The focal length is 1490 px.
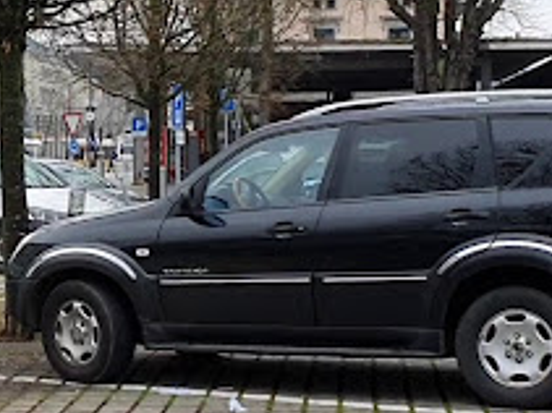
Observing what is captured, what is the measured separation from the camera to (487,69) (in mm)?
59416

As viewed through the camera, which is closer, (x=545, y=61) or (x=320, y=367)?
(x=320, y=367)

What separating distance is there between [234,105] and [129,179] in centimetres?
2206

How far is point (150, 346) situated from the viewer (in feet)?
32.1

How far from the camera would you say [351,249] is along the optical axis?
29.8 feet

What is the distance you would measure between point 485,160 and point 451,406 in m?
1.48

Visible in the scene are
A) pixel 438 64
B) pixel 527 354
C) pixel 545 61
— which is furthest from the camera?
pixel 545 61

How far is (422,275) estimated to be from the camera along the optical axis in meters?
8.91

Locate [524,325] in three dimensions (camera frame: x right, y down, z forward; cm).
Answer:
(144, 70, 880)

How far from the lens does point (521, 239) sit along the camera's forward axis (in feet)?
28.7

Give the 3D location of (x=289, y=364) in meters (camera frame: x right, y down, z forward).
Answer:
(0.09, 1.14, 10.73)

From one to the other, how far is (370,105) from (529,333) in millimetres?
1799

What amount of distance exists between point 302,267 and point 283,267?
13cm

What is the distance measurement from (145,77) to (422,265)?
1604 cm

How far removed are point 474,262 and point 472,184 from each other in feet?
1.71

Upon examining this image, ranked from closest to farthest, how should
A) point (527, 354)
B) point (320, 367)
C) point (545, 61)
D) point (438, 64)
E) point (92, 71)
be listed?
1. point (527, 354)
2. point (320, 367)
3. point (92, 71)
4. point (438, 64)
5. point (545, 61)

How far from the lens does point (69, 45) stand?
969 inches

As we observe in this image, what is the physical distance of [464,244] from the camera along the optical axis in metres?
8.85

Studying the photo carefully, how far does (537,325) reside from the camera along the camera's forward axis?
8774mm

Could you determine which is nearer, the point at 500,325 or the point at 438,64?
the point at 500,325

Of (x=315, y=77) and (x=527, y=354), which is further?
(x=315, y=77)

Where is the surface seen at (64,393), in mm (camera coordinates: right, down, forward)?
(-1359, 1202, 9441)

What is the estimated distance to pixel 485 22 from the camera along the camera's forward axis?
1603 inches
